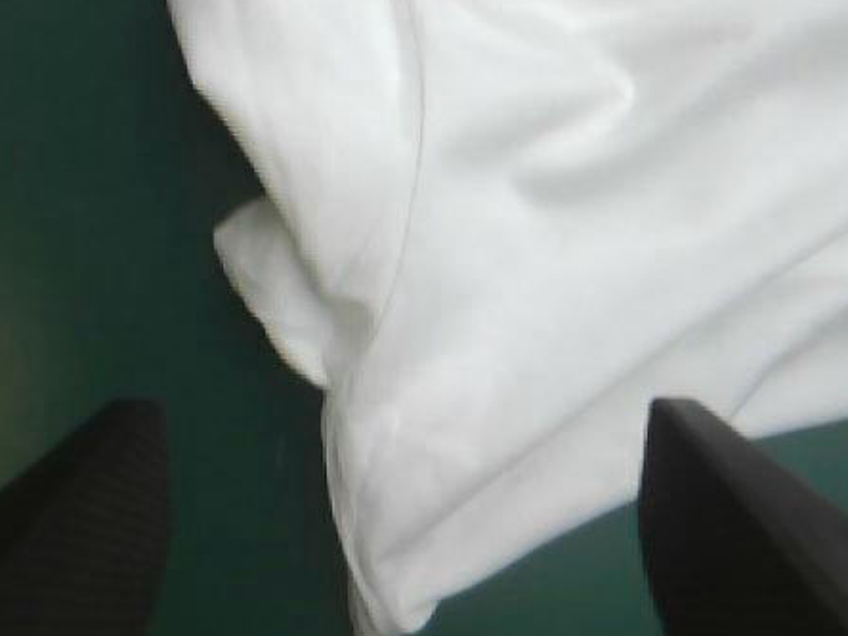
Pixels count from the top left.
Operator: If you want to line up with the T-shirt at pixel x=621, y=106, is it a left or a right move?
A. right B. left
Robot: A
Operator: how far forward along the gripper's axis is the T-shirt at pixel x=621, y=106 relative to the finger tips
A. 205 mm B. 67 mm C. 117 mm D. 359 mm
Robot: A
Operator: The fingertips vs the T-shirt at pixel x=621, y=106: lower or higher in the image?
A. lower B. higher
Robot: A
